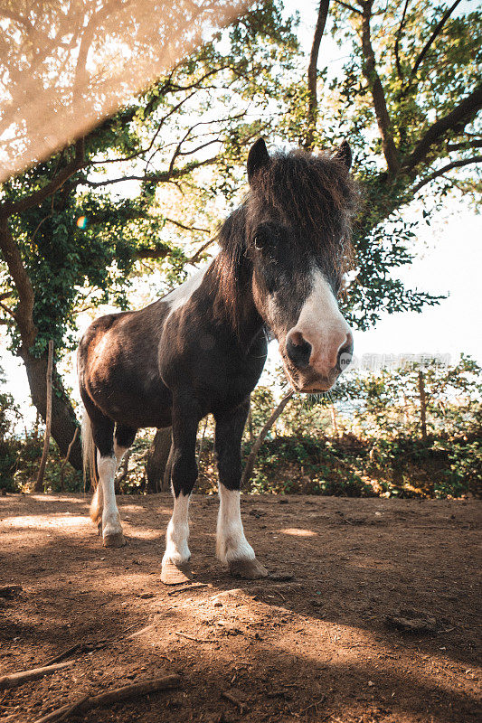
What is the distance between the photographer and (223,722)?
1.36 metres

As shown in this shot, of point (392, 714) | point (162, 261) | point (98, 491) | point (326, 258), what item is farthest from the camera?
point (162, 261)

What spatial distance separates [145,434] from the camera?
9.73 meters

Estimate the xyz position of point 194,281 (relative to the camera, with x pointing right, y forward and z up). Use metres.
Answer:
(-0.37, 3.40, 0.64)

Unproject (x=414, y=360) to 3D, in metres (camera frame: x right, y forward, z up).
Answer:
(3.32, 8.16, 0.03)

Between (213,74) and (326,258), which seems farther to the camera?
(213,74)

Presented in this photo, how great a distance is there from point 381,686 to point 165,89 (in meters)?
11.5

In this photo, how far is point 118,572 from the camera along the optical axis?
2873 mm

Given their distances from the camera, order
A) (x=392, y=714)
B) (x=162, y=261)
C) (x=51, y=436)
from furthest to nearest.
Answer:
(x=162, y=261) → (x=51, y=436) → (x=392, y=714)

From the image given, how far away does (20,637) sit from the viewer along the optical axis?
1.98m

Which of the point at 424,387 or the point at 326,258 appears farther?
the point at 424,387

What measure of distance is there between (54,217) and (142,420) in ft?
27.1

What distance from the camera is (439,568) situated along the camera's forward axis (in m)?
2.96

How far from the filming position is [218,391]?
110 inches

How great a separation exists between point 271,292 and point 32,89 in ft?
27.2

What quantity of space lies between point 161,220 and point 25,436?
6.73 metres

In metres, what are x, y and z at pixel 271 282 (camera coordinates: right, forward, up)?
(0.16, 2.25, 0.42)

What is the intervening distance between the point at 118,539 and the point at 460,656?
2.78 m

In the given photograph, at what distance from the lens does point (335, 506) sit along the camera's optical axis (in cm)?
576

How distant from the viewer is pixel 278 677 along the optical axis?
1597 millimetres

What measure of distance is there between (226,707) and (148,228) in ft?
39.0

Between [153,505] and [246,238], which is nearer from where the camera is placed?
[246,238]

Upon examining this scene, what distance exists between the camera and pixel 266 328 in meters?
2.78
